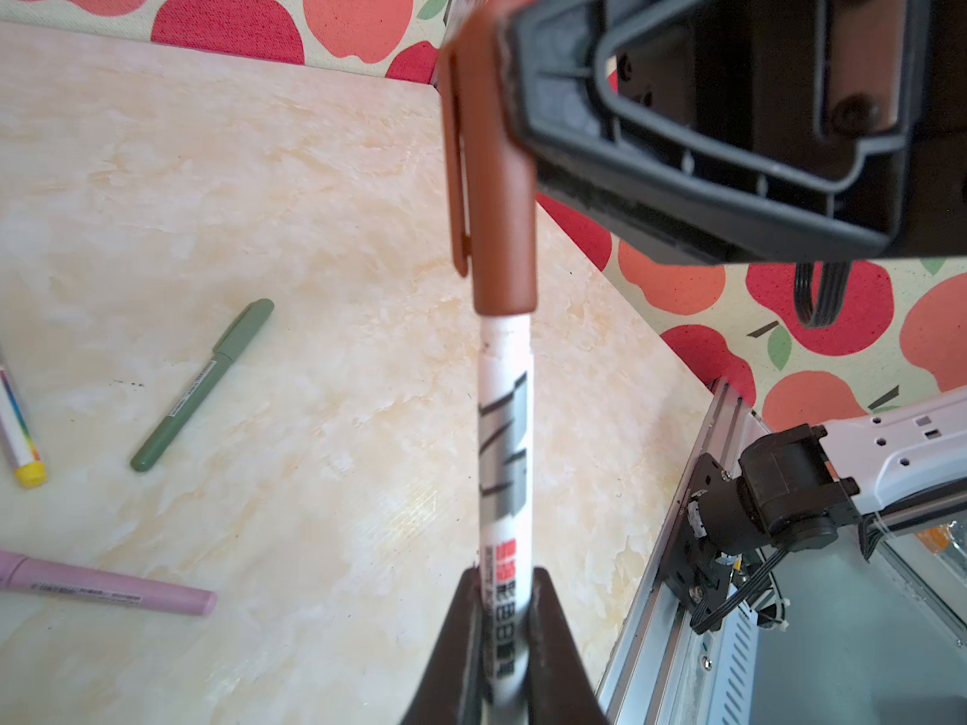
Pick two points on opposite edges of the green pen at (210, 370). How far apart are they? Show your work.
Actual span ≈ 13.5 cm
Endpoints: (135, 469), (266, 299)
Span in the image = √((266 − 135)² + (469 − 299)²) = 215 px
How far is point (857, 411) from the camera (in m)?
0.599
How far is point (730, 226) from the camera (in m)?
0.078
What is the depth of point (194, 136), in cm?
38.9
